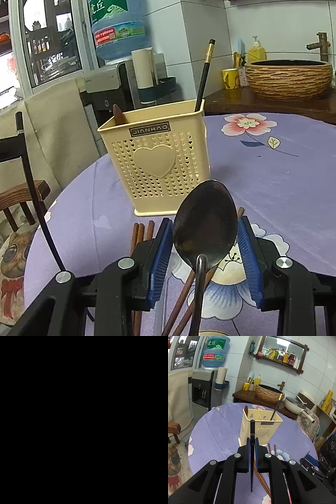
The distance between the lens and the spot at (168,328) is 17.8 cm.
Seen from the camera, of the metal spoon at (204,236) and the cream holder at (153,158) the further one is the cream holder.
Taking depth into account, the metal spoon at (204,236) and the cream holder at (153,158) are 18.2 cm apart.
The actual distance between the spot at (71,282) and the spot at (274,82) is close to 80.9 cm.
Between the spot at (264,324) and the spot at (81,289), the distance is 17.8 cm.
In this image, the depth of the spot at (108,62) is roughly 94.5 cm.
